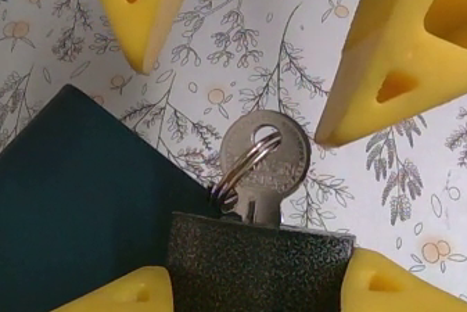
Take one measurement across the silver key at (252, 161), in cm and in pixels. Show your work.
True span ≈ 1.6 cm
Opposite edges: (222, 146), (300, 185)
Apparent span = sqrt((300 - 222)^2 + (185 - 146)^2) = 87 px
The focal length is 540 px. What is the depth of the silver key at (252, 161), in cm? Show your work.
Depth = focal length * true span / apparent span = 540 * 1.6 / 87 = 9.9 cm
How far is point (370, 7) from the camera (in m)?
0.10
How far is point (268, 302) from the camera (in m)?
0.08
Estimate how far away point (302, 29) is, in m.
0.31
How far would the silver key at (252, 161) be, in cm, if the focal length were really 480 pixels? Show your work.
Depth = focal length * true span / apparent span = 480 * 1.6 / 87 = 8.8 cm
